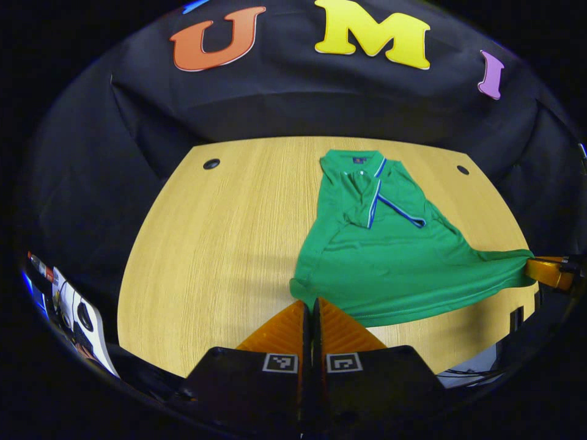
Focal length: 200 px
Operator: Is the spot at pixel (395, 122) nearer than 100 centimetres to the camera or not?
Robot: Yes.
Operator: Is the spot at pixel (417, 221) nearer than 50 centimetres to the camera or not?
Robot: Yes.
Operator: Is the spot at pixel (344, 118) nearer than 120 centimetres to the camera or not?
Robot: Yes.
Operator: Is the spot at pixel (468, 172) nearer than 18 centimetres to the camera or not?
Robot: No.
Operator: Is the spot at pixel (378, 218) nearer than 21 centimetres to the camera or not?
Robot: No.
